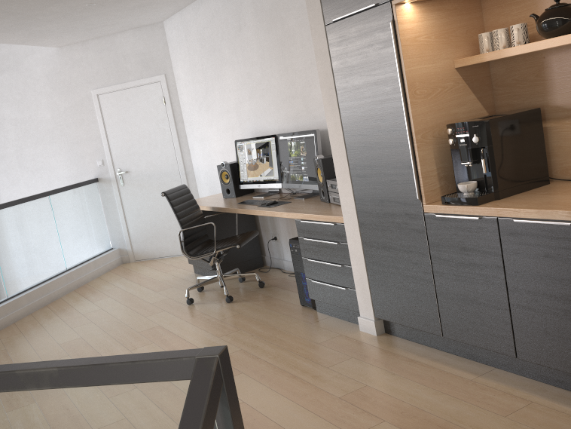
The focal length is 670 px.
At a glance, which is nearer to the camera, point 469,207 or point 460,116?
point 469,207

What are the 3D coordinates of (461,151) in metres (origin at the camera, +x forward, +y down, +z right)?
(3.34, -0.31, 0.87)

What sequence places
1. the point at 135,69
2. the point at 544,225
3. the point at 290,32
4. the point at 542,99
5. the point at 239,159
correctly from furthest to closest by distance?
the point at 135,69, the point at 239,159, the point at 290,32, the point at 542,99, the point at 544,225

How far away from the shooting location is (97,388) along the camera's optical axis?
1472 mm

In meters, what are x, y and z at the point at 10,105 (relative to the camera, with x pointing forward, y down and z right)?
(8.23, -1.35, -3.41)

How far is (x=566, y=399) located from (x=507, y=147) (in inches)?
46.9

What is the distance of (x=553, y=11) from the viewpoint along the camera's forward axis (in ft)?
9.93

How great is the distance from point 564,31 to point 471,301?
52.7 inches

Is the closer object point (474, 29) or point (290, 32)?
point (474, 29)

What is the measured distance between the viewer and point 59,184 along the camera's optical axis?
326 inches

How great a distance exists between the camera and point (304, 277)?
488 centimetres

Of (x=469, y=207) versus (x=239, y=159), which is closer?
(x=469, y=207)

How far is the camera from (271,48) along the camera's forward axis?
5.63m

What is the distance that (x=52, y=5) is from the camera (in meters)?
5.64

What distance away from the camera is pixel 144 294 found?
6.41m

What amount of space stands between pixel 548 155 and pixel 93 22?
493 cm

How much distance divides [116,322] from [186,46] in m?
3.13

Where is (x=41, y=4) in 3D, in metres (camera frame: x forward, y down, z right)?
(5.53, -1.75, -2.04)

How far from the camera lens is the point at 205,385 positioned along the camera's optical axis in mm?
1305

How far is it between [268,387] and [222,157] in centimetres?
372

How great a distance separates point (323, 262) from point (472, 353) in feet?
4.21

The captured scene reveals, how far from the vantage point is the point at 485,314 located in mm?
3306

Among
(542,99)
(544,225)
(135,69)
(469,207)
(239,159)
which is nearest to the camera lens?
(544,225)
